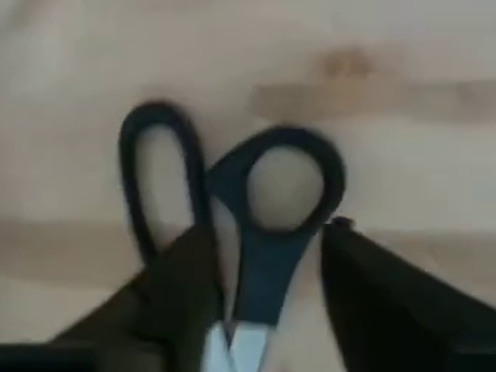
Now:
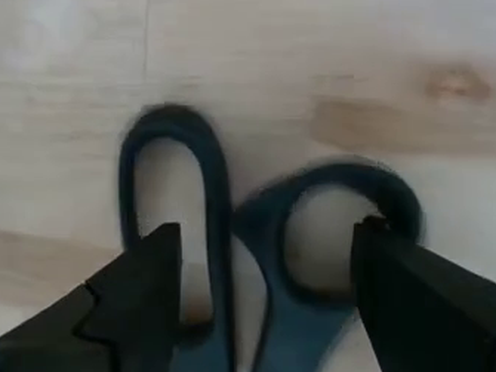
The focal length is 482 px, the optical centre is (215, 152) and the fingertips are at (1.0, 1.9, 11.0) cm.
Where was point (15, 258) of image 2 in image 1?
[38, 241]
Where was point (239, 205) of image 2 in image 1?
[209, 169]
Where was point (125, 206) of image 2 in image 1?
[128, 185]
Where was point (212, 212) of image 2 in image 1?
[192, 179]
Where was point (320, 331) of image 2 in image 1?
[286, 259]
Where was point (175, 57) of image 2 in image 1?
[148, 63]
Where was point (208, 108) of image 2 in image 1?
[179, 99]
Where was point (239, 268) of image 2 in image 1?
[218, 221]
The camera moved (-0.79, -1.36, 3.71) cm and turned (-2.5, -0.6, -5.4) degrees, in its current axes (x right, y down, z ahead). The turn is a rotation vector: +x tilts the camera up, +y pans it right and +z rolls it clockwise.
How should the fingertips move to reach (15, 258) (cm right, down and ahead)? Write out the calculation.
Match in image 1: (38, 241)
Lens distortion: small
Corrected for the turn = (38, 241) rotated by (2.5, 0.6, 5.4) degrees = (38, 203)
Shift in y = 203 - 258 = -55 px
Pixels from centre = 203 - 152 = 51 px
Depth = (focal length * move down - pixels from centre * move ahead) / shift = (482 * (-1.36) - 51 * 3.71) / (-55) = (-655.52 - 189.21) / (-55) = -844.73 / (-55) = 15.4 cm
Right of the camera = (x - centre x) * depth / focal length = (15 - 215) * 15.4 / 482 = -6.4 cm
Down from the camera = (y - centre y) * depth / focal length = (258 - 152) * 15.4 / 482 = 3.4 cm
From the fingertips = (right, down, depth) - fingertips = (-6.4, 3.4, 15.4) - (1.0, 1.9, 11.0) = (-7.4, 1.5, 4.4) cm
Would the fingertips close on that exact spot? no
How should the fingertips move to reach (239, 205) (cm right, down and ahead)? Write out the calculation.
Match in image 1: (209, 169)
Lens distortion: small
Corrected for the turn = (209, 169) rotated by (2.5, 0.6, 5.4) degrees = (213, 148)
Shift in y = 148 - 205 = -57 px
Pixels from centre = 148 - 152 = -4 px
Depth = (focal length * move down - pixels from centre * move ahead) / shift = (482 * (-1.36) - (-4) * 3.71) / (-57) = (-655.52 - (-14.84)) / (-57) = -640.68 / (-57) = 11.2 cm
Right of the camera = (x - centre x) * depth / focal length = (239 - 215) * 11.2 / 482 = 0.6 cm
Down from the camera = (y - centre y) * depth / focal length = (205 - 152) * 11.2 / 482 = 1.2 cm
From the fingertips = (right, down, depth) - fingertips = (0.6, 1.2, 11.2) - (1.0, 1.9, 11.0) = (-0.4, -0.7, 0.2) cm
Would the fingertips close on that exact spot? yes
